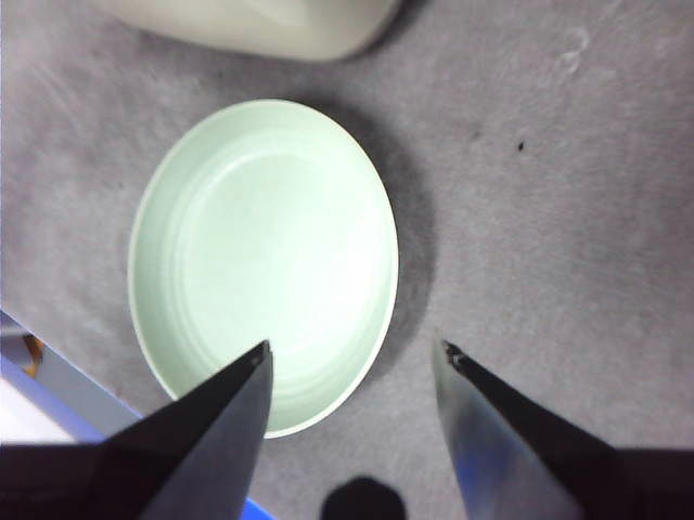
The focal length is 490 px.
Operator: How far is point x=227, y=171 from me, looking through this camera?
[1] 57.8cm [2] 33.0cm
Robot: [2]
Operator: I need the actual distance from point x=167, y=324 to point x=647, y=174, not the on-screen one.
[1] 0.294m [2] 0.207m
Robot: [1]
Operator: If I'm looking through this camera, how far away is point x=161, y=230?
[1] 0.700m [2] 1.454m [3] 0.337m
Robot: [3]
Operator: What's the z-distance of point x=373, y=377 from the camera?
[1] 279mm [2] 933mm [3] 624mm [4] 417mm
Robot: [1]
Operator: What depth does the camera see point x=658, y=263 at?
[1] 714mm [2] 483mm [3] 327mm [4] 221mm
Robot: [4]
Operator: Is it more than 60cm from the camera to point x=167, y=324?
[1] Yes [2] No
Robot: [2]
